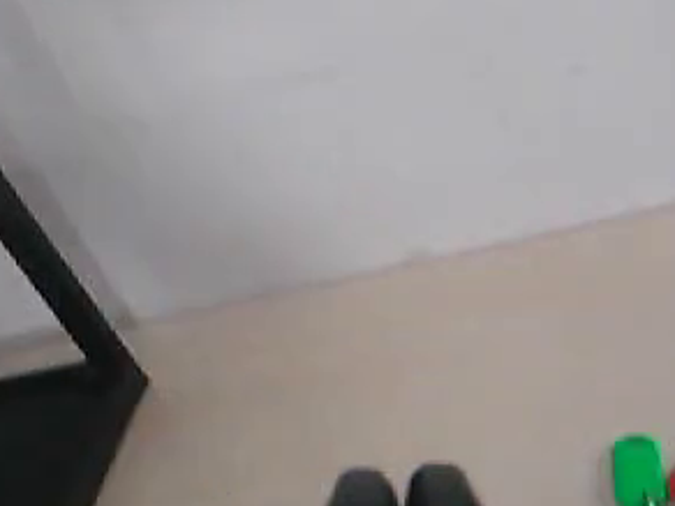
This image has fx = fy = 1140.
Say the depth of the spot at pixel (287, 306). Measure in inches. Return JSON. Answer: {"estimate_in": 29.1}
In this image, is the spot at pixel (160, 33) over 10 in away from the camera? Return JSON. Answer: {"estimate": true}
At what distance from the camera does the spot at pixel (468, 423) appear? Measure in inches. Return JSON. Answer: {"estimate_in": 23.1}
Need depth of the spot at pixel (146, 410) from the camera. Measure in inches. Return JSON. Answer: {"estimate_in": 27.9}
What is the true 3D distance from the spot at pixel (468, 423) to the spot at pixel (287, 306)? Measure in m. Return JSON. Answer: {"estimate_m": 0.190}
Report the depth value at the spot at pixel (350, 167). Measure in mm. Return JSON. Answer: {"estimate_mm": 679}
